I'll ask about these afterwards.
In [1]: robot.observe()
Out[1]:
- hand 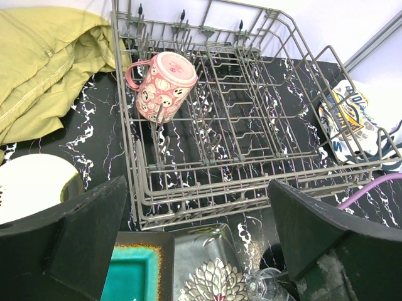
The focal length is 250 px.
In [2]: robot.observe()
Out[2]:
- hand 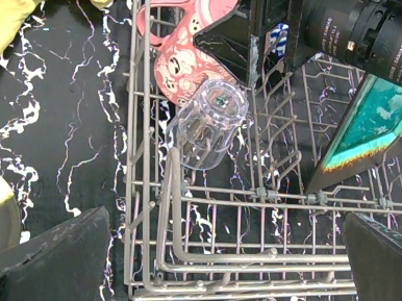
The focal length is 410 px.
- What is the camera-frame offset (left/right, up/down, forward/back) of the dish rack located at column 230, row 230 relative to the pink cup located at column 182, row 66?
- 5 centimetres right, 18 centimetres down and 8 centimetres forward
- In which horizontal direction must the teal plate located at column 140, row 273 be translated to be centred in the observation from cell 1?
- right
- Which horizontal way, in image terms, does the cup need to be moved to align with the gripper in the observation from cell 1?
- right
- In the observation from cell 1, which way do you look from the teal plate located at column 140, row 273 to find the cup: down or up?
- up
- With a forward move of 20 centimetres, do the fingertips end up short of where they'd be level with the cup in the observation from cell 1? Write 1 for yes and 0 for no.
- 1
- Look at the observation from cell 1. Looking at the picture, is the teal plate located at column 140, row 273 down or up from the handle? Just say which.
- down
